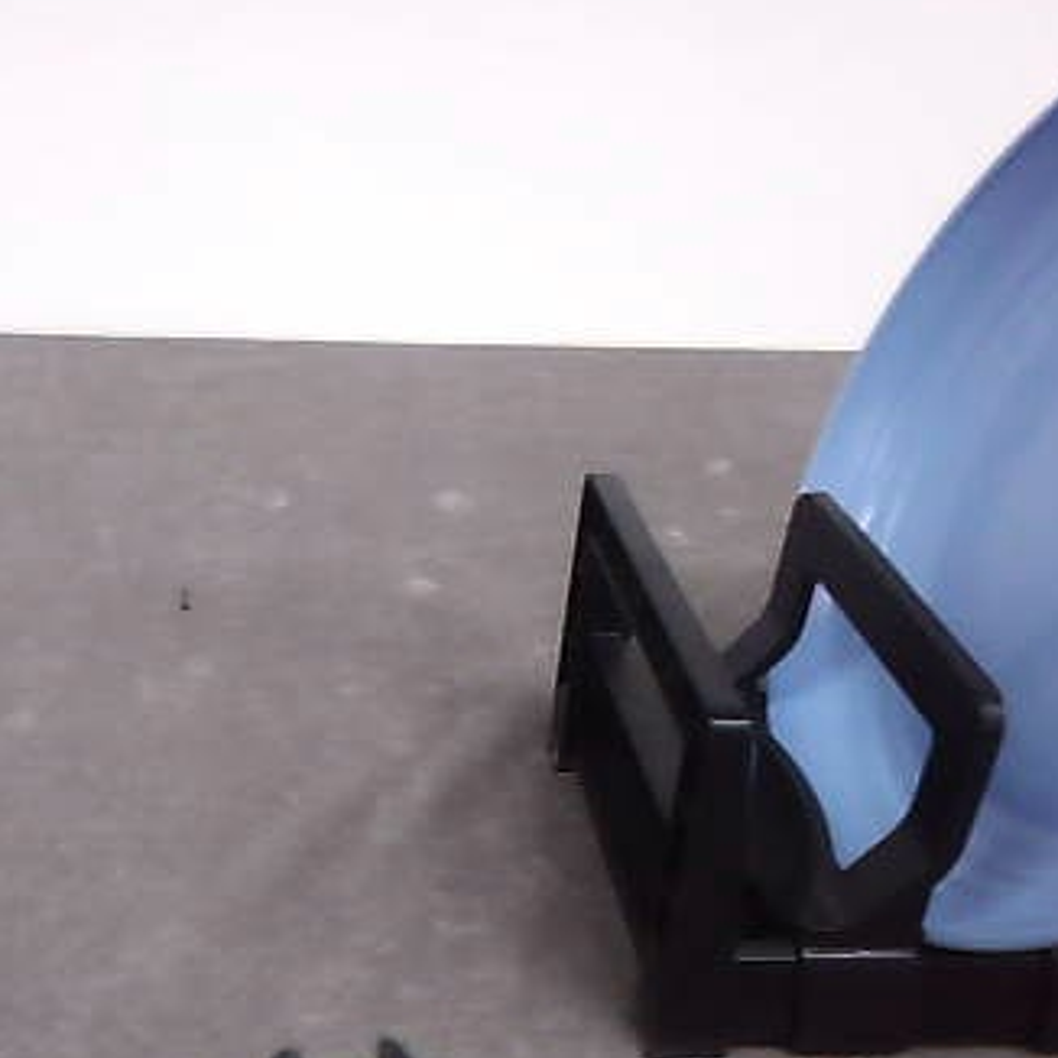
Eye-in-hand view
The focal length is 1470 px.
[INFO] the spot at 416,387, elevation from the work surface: 0.0 cm.
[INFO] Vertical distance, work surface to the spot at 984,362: 10.1 cm.
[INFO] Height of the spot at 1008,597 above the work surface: 6.2 cm.
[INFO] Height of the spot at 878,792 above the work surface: 2.8 cm.
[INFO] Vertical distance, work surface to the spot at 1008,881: 3.1 cm.
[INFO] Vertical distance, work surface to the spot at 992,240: 13.0 cm.
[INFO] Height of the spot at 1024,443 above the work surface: 8.9 cm.
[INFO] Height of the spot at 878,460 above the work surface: 7.2 cm.
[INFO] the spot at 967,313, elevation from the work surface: 11.1 cm.
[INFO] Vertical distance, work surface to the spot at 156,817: 0.0 cm.
